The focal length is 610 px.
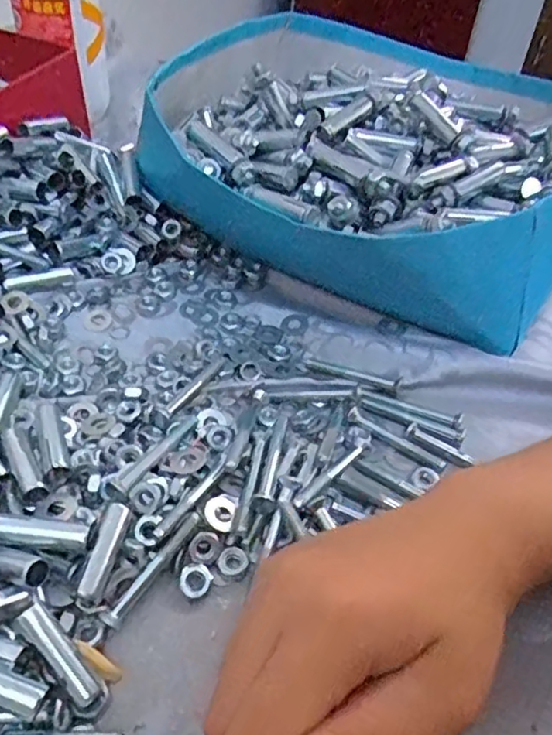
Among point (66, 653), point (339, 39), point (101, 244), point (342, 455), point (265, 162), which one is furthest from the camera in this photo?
point (339, 39)

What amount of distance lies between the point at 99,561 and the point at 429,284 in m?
0.223

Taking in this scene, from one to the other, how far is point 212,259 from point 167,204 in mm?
46

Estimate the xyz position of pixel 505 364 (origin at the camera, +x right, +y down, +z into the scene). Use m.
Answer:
(0.129, -0.002, 0.343)

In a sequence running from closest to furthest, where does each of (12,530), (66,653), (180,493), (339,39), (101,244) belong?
(66,653) < (12,530) < (180,493) < (101,244) < (339,39)

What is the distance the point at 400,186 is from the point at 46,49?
286 mm

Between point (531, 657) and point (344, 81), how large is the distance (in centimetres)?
36.4

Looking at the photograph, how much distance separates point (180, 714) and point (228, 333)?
0.207 metres

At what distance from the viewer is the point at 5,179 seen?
0.375 meters

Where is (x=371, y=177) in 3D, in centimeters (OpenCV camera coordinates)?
(5.1, -10.1, 32.7)

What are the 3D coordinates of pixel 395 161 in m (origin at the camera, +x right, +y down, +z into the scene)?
(0.069, -0.118, 0.354)

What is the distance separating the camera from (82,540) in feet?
0.788

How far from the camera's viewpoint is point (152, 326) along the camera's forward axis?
1.201 feet

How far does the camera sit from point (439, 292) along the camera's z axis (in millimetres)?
343

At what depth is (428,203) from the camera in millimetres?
339

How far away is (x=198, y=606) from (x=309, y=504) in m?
0.063

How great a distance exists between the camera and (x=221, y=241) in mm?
409

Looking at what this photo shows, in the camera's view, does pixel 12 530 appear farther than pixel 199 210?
No

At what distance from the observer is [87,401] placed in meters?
0.314

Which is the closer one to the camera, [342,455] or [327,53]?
[342,455]

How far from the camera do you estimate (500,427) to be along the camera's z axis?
336 mm

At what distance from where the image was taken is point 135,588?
24.0 centimetres
